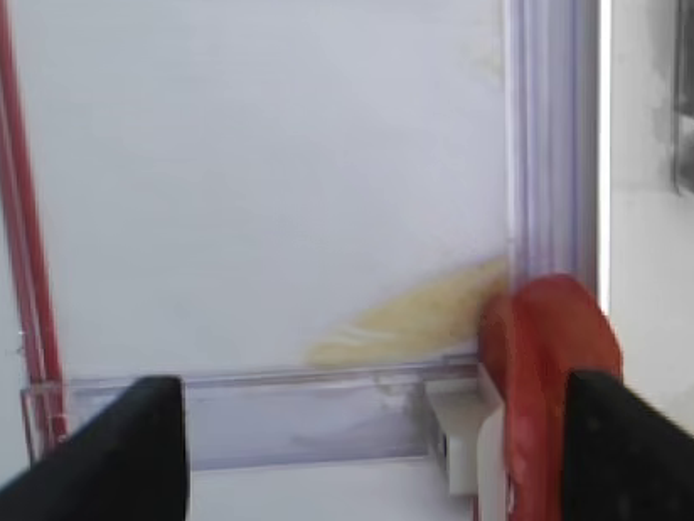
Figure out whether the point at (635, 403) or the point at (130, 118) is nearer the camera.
point at (635, 403)
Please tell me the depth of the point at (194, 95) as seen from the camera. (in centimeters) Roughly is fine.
26
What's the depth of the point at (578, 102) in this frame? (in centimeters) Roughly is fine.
27
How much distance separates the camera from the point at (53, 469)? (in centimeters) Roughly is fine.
9
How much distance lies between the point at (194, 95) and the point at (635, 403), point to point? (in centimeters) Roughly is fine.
19
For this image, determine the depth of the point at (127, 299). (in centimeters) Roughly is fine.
28
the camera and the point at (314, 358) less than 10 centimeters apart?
no
